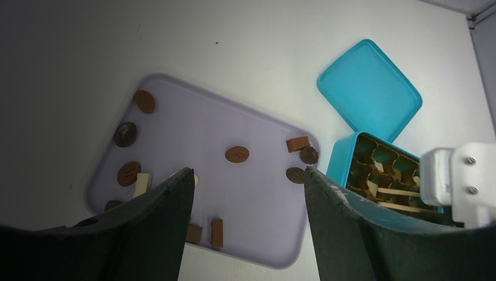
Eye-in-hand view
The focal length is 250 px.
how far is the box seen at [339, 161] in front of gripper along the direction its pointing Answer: Around 151 mm to go.
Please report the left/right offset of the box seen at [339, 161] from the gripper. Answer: About 144 mm to the right.
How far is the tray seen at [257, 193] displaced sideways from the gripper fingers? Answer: Close to 11 mm to the right.
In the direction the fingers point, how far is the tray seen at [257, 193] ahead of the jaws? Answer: It's 104 mm.
